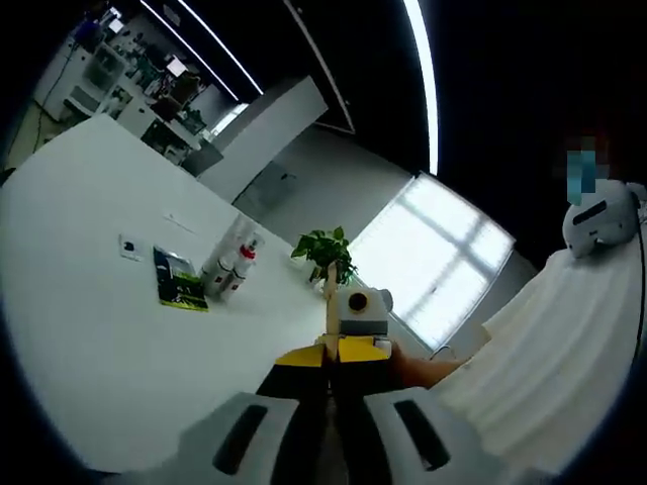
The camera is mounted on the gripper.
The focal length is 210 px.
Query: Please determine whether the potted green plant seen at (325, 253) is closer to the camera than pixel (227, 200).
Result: yes
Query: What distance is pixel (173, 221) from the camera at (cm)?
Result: about 49.2 centimeters
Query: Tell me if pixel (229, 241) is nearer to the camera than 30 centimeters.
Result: no
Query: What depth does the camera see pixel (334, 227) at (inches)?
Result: about 115.5 inches
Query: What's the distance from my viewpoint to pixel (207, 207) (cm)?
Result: about 84.6 centimeters
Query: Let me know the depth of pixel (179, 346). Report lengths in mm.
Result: about 237 millimeters
